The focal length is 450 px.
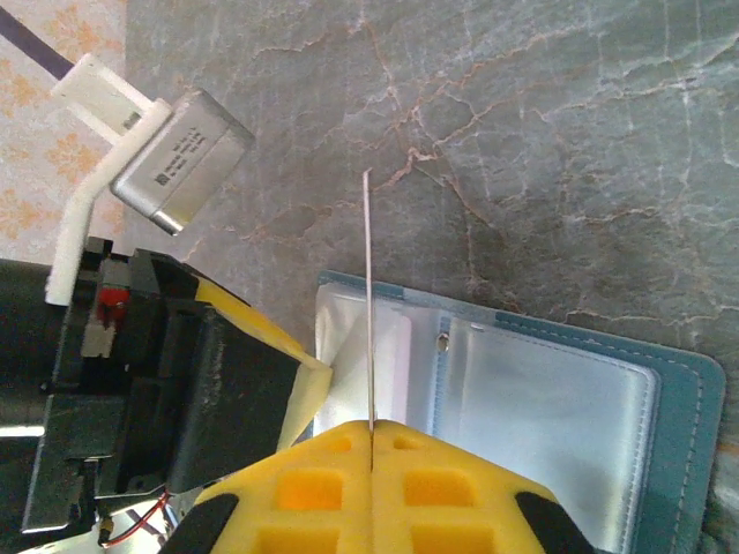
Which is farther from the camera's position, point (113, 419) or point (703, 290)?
point (113, 419)

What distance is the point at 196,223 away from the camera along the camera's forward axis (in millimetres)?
337

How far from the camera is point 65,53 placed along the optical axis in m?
0.511

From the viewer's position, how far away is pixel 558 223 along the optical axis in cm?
12.8

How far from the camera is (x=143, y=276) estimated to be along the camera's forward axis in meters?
0.156

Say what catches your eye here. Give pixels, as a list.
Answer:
- thin dark credit card (370,299)

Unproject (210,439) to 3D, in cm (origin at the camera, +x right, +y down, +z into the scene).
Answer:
(-5.3, 5.4, 14.6)

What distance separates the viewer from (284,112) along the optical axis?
0.236 metres

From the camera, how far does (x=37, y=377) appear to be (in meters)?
0.130

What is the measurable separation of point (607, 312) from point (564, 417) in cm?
3.0

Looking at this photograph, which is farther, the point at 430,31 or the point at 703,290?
the point at 430,31

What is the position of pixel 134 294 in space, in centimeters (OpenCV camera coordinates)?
(-7.2, 0.7, 13.6)

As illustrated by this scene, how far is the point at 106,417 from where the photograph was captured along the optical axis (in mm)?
124

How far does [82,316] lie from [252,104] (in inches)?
6.92

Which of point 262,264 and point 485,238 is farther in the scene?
point 262,264

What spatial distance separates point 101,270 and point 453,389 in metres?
0.127

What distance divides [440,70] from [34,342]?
15.5 centimetres

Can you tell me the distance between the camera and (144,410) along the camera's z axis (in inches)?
5.43
